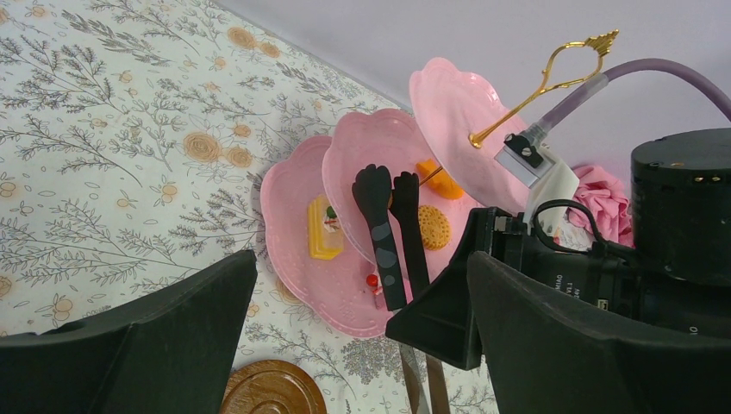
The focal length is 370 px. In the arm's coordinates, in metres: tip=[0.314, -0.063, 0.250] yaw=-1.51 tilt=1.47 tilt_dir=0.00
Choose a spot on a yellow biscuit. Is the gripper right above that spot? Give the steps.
Yellow biscuit: at (434, 228)
Spot straight below the gripper: (221, 361)
Gap right in the picture ≈ 0.156 m
Gap up in the picture ≈ 0.125 m
Picture right, in the arm's axes = (cos(yaw), sin(yaw)) = (cos(-1.51), sin(-1.51)) = (0.061, -0.998)
Picture up, in the arm's axes = (-sin(yaw), cos(yaw)) = (0.998, 0.061)
Move = gap right × picture right + gap up × picture up = 0.156 × (0.061, -0.998) + 0.125 × (0.998, 0.061) = (0.134, -0.148) m
Goal = tip + move = (0.314, -0.063) + (0.134, -0.148) = (0.448, -0.211) m
Length of the move = √(0.134² + (-0.148)²) = 0.200 m
Lined up (within 0.02 m)? 0.200 ≥ 0.02, so no
